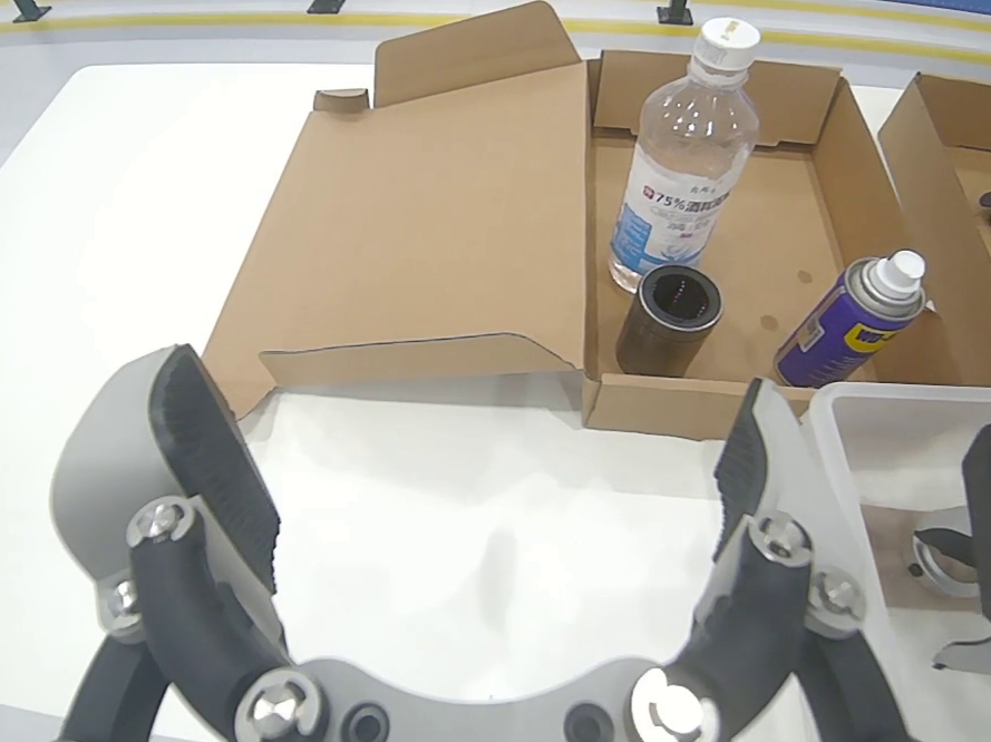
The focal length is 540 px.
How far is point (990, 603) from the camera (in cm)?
17.0
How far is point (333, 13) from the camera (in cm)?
223.2
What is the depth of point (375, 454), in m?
0.345
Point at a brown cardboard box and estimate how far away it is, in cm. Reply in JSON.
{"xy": [435, 230], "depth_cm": 39.1}
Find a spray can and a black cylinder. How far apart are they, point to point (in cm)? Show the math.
Spray can: pixel (875, 299), depth: about 28.1 cm
Black cylinder: pixel (678, 306), depth: about 33.8 cm
Gap across the image: about 8.7 cm
Depth gap = 33.8 - 28.1 = 5.7 cm
Straight-line distance = sqrt(gap across the image^2 + depth gap^2) = sqrt(8.7^2 + 5.7^2) = 10.4 cm
